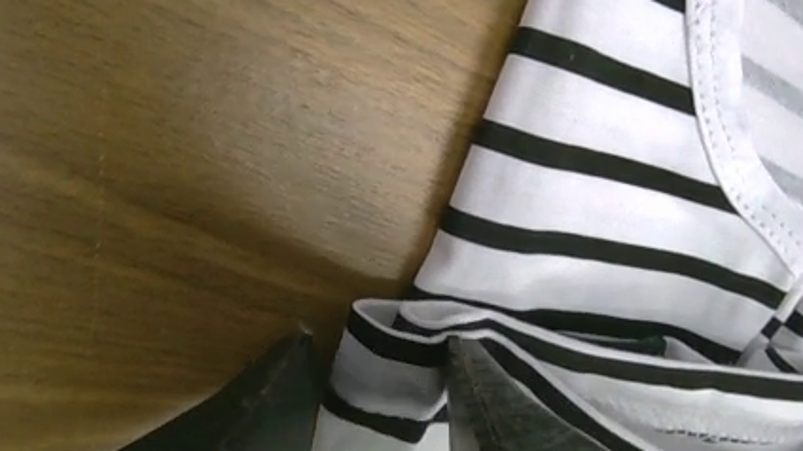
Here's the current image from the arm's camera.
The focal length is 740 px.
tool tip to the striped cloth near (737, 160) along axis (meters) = 0.05
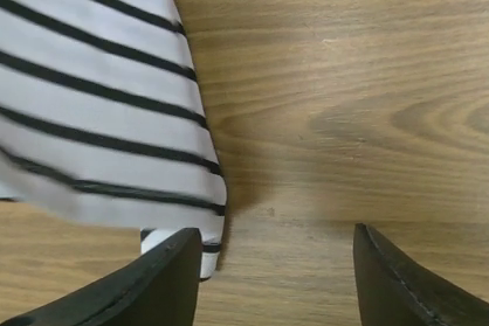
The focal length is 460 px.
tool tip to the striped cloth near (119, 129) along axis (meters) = 0.07
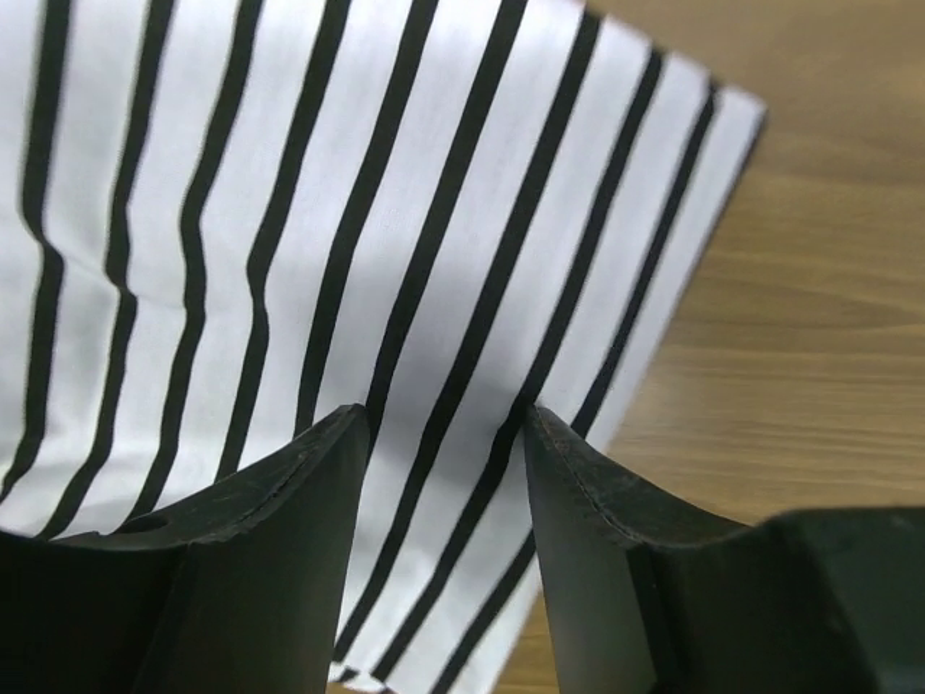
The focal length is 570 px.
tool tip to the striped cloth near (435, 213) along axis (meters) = 0.05
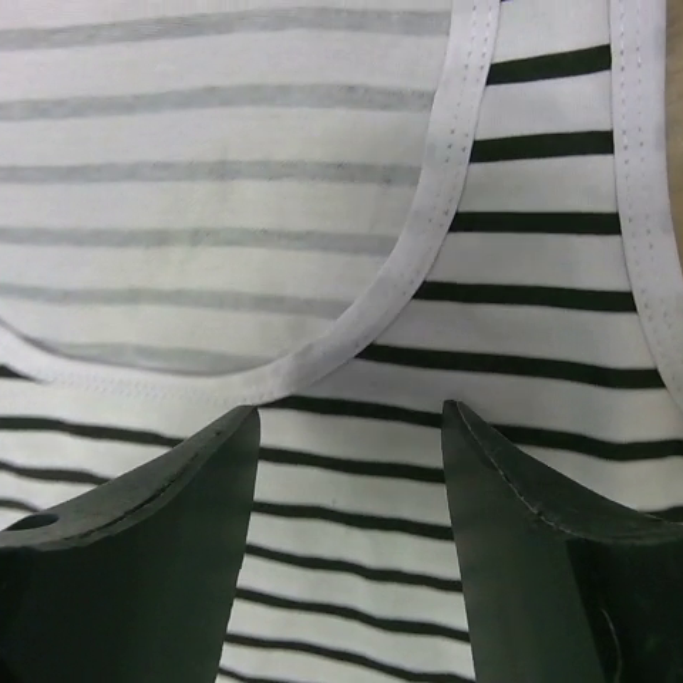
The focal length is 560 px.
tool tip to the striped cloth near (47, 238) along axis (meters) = 0.06
